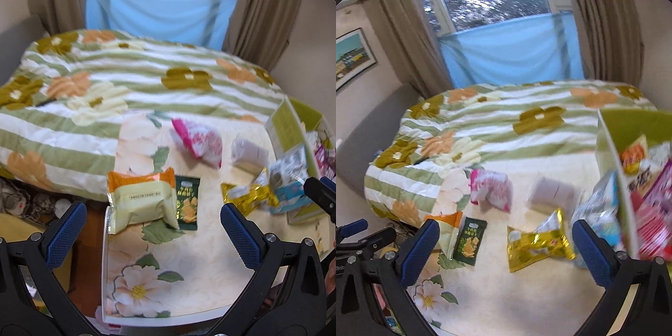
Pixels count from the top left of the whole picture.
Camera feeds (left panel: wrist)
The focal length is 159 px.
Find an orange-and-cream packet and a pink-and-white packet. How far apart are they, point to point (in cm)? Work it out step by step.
Orange-and-cream packet: at (141, 201), depth: about 24.0 cm
Pink-and-white packet: at (200, 140), depth: about 29.7 cm
Difference in the image plane: about 14.8 cm
Depth difference = 29.7 - 24.0 = 5.7 cm
Straight-line distance = sqrt(difference in the image plane^2 + depth difference^2) = sqrt(14.8^2 + 5.7^2) = 15.9 cm
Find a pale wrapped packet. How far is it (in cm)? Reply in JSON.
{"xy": [249, 154], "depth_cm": 33.0}
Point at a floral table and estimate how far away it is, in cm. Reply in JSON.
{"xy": [180, 279], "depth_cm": 22.8}
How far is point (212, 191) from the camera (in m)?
0.316
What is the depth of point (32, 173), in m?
0.564
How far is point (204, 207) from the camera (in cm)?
29.9
